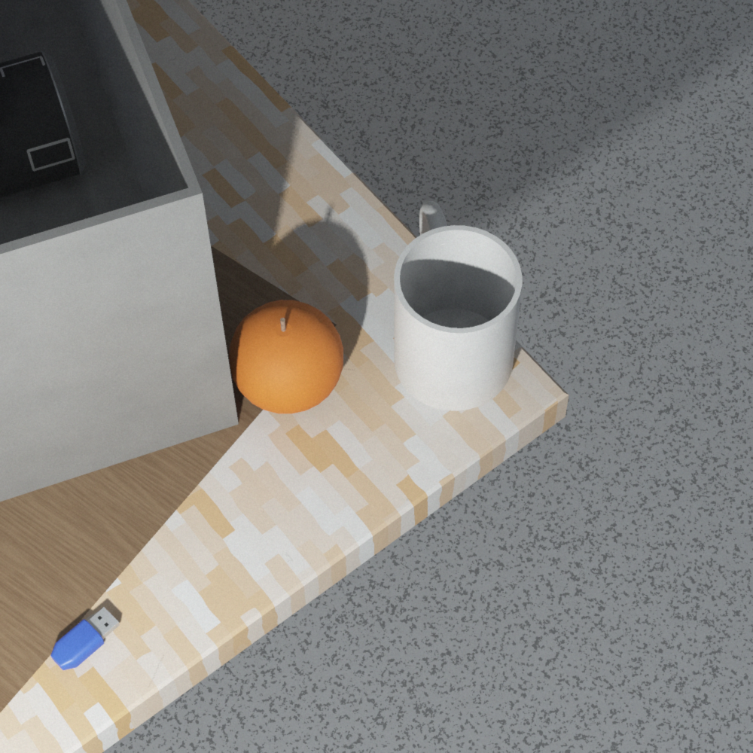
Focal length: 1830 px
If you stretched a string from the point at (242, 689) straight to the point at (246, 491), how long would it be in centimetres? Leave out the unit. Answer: 90.0
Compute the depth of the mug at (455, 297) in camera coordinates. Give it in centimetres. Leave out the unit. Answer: 103.2
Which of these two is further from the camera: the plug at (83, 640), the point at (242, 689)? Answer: point at (242, 689)
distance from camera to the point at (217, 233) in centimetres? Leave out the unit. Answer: 107.4
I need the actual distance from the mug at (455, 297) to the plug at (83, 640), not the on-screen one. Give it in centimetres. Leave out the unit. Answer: 28.2
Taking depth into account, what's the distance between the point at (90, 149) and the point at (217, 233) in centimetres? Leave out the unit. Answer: 9.9
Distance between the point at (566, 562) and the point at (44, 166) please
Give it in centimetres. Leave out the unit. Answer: 100.7
